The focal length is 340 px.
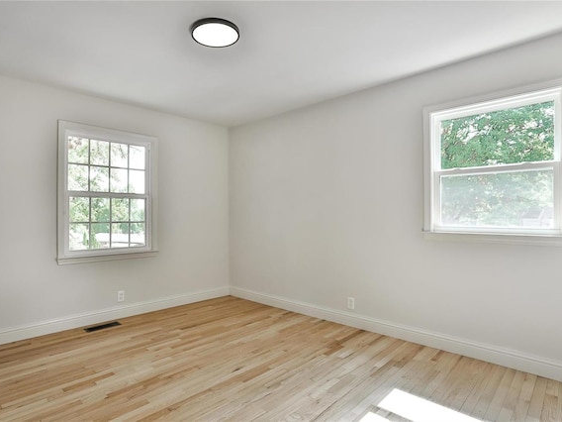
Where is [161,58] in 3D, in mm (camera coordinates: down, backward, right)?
(-1364, -3035, -1073)

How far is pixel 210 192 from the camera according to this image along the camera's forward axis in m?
5.23

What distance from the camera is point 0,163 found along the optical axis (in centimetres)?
331

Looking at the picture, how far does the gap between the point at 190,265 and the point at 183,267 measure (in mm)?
114

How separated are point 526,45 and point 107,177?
14.4 ft

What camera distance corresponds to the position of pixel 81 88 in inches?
146

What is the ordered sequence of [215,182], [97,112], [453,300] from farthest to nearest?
[215,182], [97,112], [453,300]

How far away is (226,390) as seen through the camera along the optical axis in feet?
8.13

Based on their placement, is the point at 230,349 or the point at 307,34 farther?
the point at 230,349

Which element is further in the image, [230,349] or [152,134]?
[152,134]

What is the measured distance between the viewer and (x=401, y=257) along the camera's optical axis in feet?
11.7

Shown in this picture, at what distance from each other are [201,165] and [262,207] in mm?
1129

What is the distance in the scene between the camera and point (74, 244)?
3.81 m

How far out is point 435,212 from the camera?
3.37 metres

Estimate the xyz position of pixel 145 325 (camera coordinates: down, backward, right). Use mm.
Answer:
(1330, -3923, -1573)

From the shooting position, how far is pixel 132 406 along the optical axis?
7.36ft

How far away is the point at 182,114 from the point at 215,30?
239 cm

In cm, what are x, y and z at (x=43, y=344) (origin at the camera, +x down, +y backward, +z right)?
(132, -330, -235)

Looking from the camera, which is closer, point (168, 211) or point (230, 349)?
point (230, 349)

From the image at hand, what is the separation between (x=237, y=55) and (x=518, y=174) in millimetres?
2591

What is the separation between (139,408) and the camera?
2.22m

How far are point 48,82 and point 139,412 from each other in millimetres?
3358

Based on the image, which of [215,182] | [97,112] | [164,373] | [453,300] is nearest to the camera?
[164,373]
